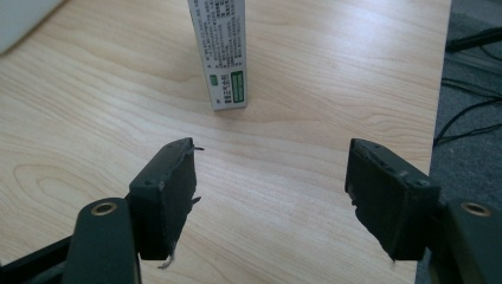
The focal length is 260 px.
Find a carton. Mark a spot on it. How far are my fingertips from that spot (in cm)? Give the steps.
Where the fingertips would meet: pixel (270, 161), depth ≈ 11.2 cm
Carton: pixel (221, 53), depth ≈ 15.4 cm
Ahead = object depth − fingertip depth = 15.4 − 11.2 = 4.2 cm
Right of the fingertips ≈ -2.6 cm
Down from the fingertips ≈ -6.2 cm
Total distance = √(ahead² + right² + down²) = √(4.2² + (-2.6)² + (-6.2)²) = 7.9 cm
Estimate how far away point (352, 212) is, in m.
0.175
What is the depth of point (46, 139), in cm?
19.3
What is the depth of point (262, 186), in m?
0.181
